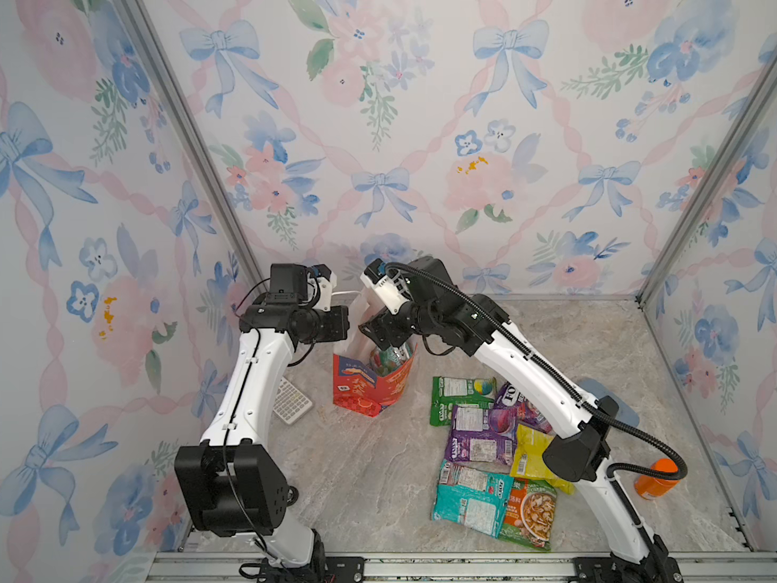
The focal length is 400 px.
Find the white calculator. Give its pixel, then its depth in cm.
(291, 403), 98.0 cm
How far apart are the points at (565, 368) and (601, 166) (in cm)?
51.1
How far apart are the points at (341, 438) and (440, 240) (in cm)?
59.1
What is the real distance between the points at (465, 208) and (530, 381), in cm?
63.4
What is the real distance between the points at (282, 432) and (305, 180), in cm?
61.7
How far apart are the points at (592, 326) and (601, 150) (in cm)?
47.5
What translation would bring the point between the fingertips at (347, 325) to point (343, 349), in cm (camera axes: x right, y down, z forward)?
-0.4, 5.2, -2.2
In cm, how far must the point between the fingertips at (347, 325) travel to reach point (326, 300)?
11.1
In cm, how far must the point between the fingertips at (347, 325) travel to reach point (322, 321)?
13.3
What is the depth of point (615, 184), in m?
0.987
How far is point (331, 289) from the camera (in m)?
0.761
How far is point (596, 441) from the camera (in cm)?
52.9
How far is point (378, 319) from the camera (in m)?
0.681
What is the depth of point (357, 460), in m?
0.906
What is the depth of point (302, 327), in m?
0.613
